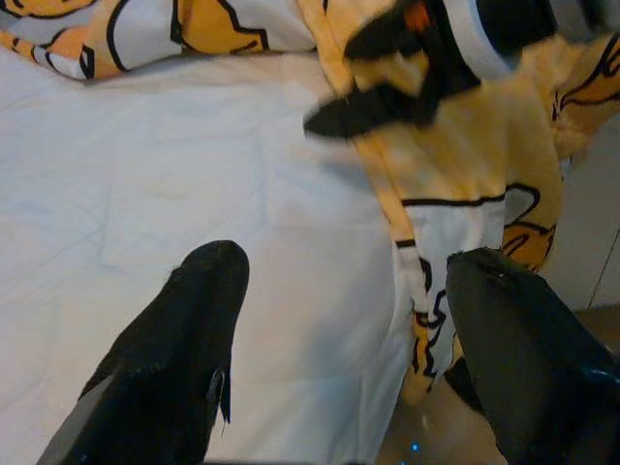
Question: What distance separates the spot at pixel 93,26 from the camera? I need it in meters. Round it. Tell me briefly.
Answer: The range from the camera to the spot at pixel 93,26 is 0.34 m.

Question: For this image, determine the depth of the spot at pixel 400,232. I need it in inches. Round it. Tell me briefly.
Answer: From the lens, the spot at pixel 400,232 is about 12 in away.

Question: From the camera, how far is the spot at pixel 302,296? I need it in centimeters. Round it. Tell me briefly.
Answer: From the viewpoint of this photo, the spot at pixel 302,296 is 27 cm away.

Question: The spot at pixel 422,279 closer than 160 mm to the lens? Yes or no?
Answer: no

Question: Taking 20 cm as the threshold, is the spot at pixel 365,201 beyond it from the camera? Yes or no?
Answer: yes

